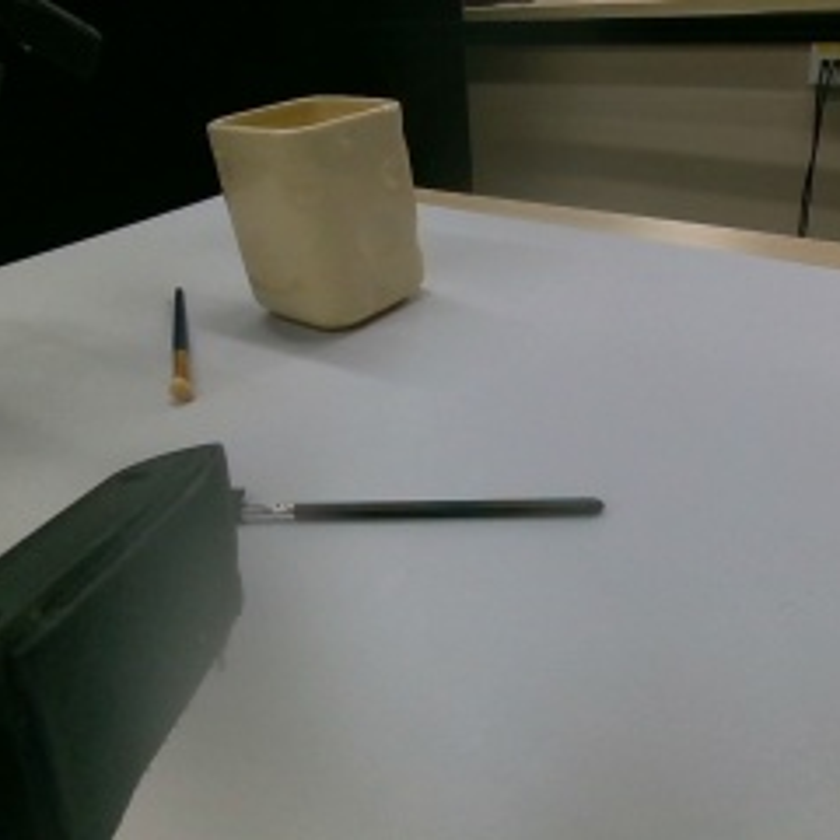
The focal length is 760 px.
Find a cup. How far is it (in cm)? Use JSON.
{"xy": [309, 152], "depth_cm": 36.9}
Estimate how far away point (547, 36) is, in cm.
125.5
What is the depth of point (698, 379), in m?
0.349
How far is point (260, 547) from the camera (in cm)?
27.3
